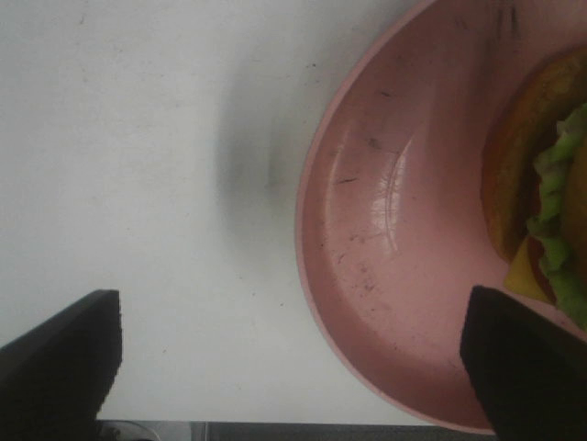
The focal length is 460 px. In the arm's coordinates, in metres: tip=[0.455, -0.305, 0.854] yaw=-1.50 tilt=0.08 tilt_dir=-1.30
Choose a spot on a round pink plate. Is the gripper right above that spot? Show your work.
Round pink plate: pixel (385, 276)
Going straight down, the gripper lands at: (273, 200)
Gap right in the picture ≈ 0.054 m
Gap up in the picture ≈ -0.038 m
Picture right, in the arm's axes = (cos(yaw), sin(yaw)) = (cos(-1.50), sin(-1.50)) = (0.071, -0.997)
Picture up, in the arm's axes = (-sin(yaw), cos(yaw)) = (0.997, 0.071)
Move = gap right × picture right + gap up × picture up = 0.054 × (0.071, -0.997) + (-0.038) × (0.997, 0.071) = (-0.034, -0.057) m
New position = tip + move = (0.455, -0.305) + (-0.034, -0.057) = (0.421, -0.362) m
Length of the move = √((-0.034)² + (-0.057)²) = 0.066 m
Lined up (within 0.02 m)? 0.066 ≥ 0.02, so no
